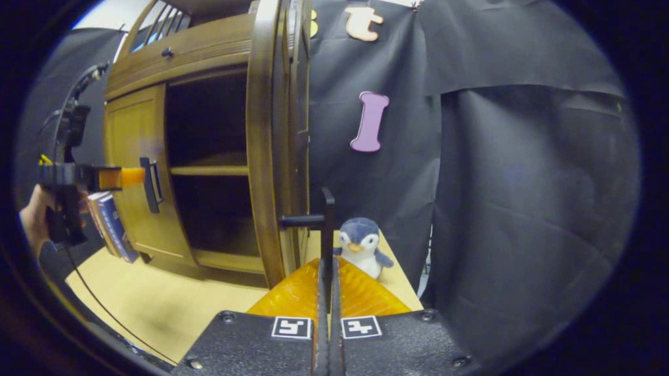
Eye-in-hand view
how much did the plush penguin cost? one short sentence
I can't tell the penguin's price from the photo.
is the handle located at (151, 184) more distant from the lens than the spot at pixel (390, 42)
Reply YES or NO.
NO
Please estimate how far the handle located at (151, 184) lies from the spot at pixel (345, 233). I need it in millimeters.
461 mm
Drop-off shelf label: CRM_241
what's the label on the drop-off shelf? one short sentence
The drop-off shelf label is CRM_241.
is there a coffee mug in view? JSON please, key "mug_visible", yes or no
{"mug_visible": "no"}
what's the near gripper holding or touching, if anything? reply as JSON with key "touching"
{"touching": "black cabinet door handle"}
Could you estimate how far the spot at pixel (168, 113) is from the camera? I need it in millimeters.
318 mm
